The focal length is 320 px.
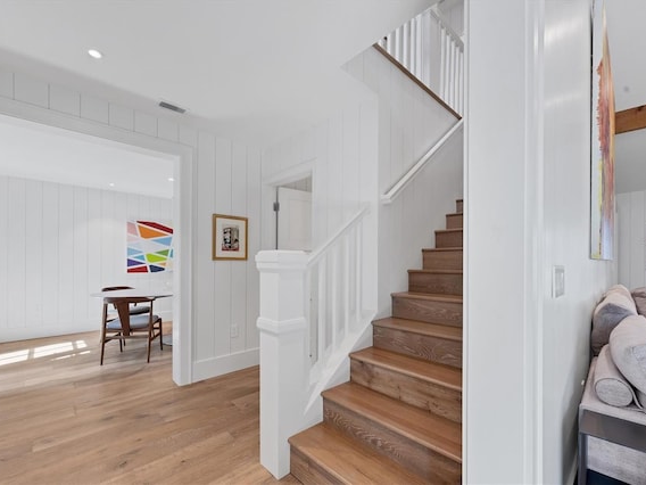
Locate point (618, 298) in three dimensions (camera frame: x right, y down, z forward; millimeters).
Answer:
(1866, 356, 2070)

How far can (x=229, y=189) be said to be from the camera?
10.6 feet

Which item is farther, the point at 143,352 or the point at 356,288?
the point at 143,352

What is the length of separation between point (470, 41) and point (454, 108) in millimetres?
2814

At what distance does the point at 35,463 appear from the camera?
1776 mm

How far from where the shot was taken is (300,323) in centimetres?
177

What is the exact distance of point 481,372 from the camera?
0.96m

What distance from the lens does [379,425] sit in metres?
1.62

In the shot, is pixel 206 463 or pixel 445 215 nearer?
pixel 206 463

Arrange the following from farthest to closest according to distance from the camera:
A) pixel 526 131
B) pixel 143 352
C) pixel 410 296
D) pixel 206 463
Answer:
1. pixel 143 352
2. pixel 410 296
3. pixel 206 463
4. pixel 526 131

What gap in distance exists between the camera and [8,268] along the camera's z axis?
440 centimetres

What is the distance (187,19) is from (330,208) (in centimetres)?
165

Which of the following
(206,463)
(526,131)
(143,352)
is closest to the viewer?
(526,131)

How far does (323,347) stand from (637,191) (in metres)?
5.34

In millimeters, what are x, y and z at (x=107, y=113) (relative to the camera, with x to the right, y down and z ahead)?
(-1673, -1002, 2464)

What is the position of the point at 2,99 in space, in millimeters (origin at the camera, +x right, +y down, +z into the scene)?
(-2047, -912, 2017)

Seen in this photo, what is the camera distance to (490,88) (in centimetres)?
94

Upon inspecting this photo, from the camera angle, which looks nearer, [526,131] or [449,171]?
[526,131]

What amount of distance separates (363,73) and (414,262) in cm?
155

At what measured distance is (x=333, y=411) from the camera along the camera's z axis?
187 cm

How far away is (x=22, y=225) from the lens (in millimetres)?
4512

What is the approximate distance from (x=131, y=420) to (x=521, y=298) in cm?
258

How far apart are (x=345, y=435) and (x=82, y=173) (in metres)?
4.72
